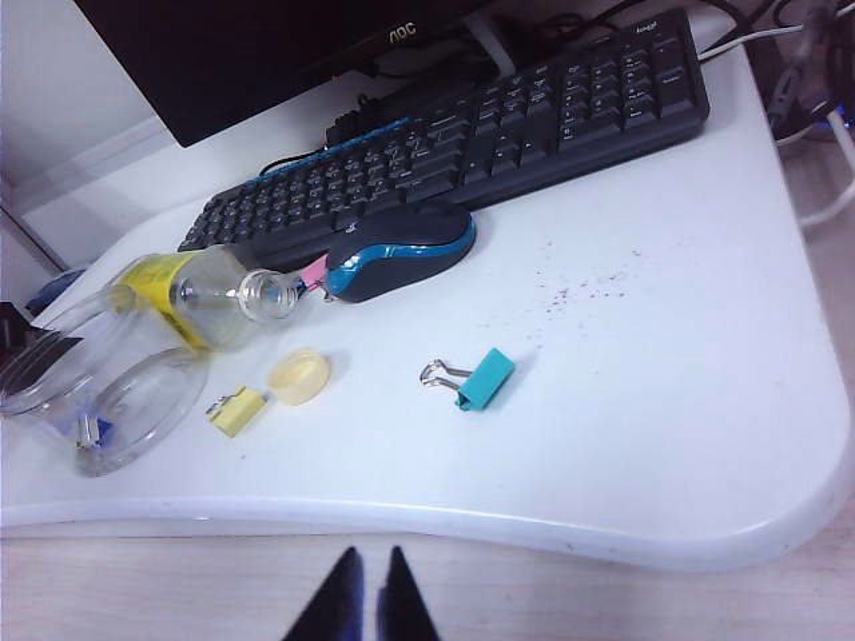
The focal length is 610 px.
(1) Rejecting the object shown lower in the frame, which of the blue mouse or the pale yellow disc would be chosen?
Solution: the blue mouse
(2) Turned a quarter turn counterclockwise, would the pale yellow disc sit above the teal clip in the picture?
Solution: no
